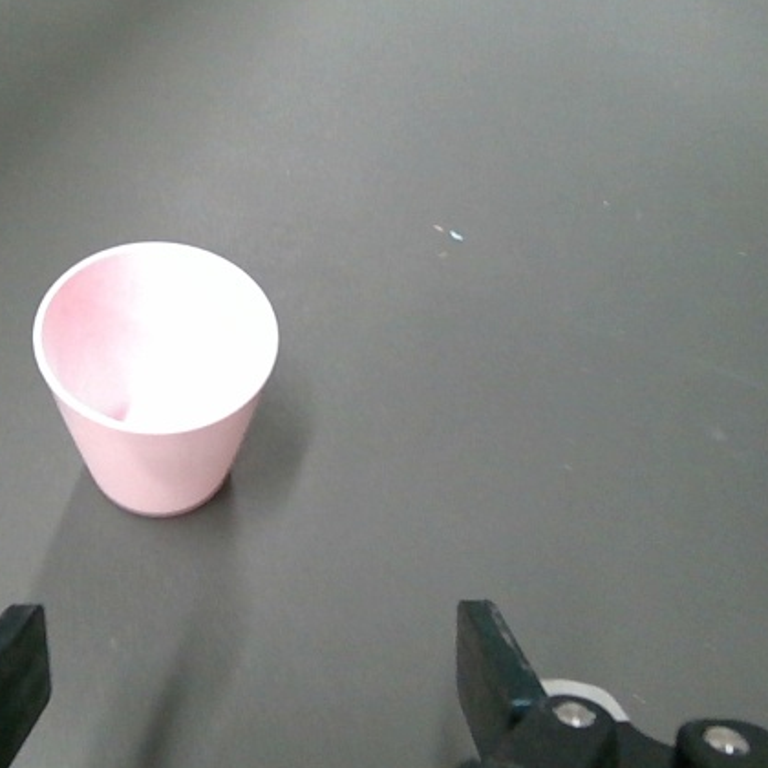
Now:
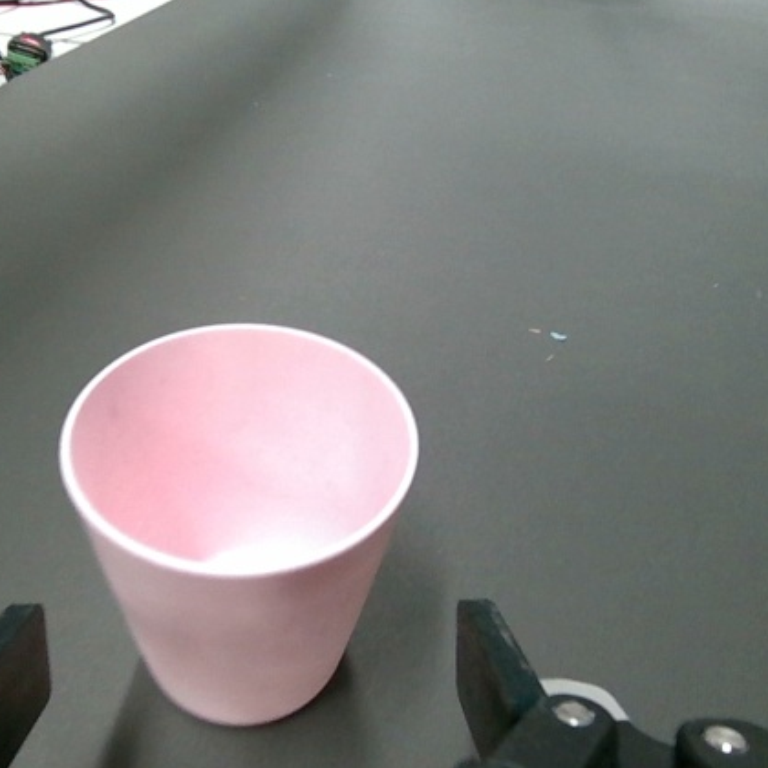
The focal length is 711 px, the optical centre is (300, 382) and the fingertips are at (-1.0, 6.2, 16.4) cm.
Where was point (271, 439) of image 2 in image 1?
[188, 322]
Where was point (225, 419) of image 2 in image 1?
[156, 306]
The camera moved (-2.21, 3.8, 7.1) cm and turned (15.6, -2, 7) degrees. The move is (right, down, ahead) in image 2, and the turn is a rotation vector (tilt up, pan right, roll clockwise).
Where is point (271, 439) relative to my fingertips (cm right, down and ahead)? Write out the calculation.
Same point in image 1: (188, 322)
Lens distortion: small
Corrected for the turn = (188, 322) rotated by (-15.6, 2, -7) degrees = (217, 530)
Shift in y = 530 - 439 = 91 px
Pixels from centre = 530 - 382 = 148 px
Depth = (focal length * move down - pixels from centre * move ahead) / shift = (711 * 3.8 - 148 * 7.1) / 91 = (2701.8 - 1050.8) / 91 = 1651 / 91 = 18.1 cm
Right of the camera = (x - centre x) * depth / focal length = (271 - 300) * 18.1 / 711 = -0.7 cm
Down from the camera = (y - centre y) * depth / focal length = (439 - 382) * 18.1 / 711 = 1.5 cm
From the fingertips = (right, down, depth) - fingertips = (-0.7, 1.5, 18.1) - (-1.0, 6.2, 16.4) = (0.3, -4.7, 1.7) cm
Would closing now pinch that exact spot? no
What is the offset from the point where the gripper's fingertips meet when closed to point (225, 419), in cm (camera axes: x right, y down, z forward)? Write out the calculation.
Same point in image 1: (156, 306)
Lens distortion: small
Corrected for the turn = (156, 306) rotated by (-15.6, 2, -7) degrees = (184, 517)
Shift in y = 517 - 419 = 98 px
Pixels from centre = 517 - 382 = 135 px
Depth = (focal length * move down - pixels from centre * move ahead) / shift = (711 * 3.8 - 135 * 7.1) / 98 = (2701.8 - 958.5) / 98 = 1743.3 / 98 = 17.8 cm
Right of the camera = (x - centre x) * depth / focal length = (225 - 300) * 17.8 / 711 = -1.9 cm
Down from the camera = (y - centre y) * depth / focal length = (419 - 382) * 17.8 / 711 = 0.9 cm
From the fingertips = (right, down, depth) - fingertips = (-1.9, 0.9, 17.8) - (-1.0, 6.2, 16.4) = (-0.9, -5.3, 1.4) cm
Would closing now pinch that exact spot? no
